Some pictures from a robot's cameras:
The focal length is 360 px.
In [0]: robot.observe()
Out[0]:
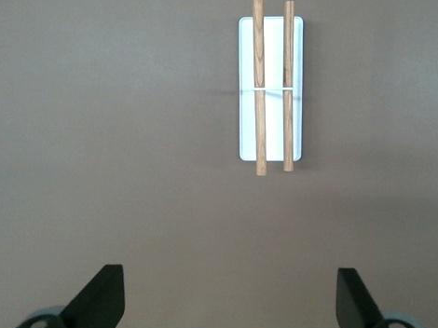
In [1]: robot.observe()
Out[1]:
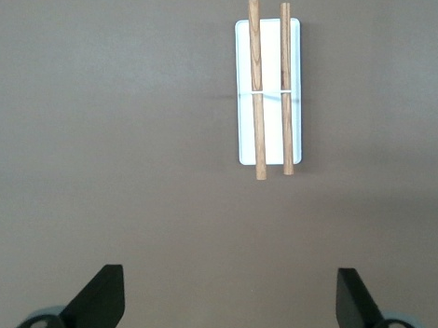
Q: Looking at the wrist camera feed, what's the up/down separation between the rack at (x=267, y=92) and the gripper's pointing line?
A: A correction of 11.8 cm up.
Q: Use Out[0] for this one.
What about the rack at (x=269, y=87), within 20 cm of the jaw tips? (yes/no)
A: No
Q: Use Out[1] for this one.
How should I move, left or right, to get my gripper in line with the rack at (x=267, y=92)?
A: My answer: right.
